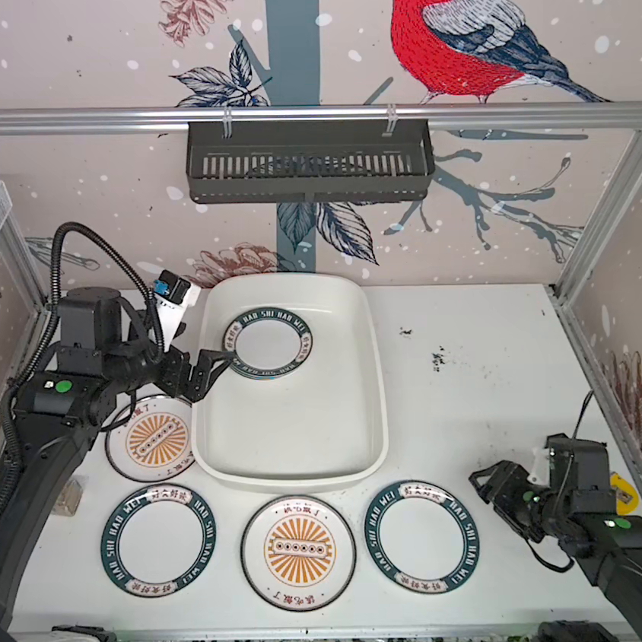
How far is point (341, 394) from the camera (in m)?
1.055
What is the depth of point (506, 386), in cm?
108.1
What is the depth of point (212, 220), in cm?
114.8
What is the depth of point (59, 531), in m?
0.886
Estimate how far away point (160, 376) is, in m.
0.681
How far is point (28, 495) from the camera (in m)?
0.470
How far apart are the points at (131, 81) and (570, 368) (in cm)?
98.4
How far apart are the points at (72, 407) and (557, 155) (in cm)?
96.4
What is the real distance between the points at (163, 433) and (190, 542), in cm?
20.8
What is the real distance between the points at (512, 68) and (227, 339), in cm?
69.0
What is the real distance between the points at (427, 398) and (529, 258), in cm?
41.1
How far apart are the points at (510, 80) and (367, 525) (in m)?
0.771
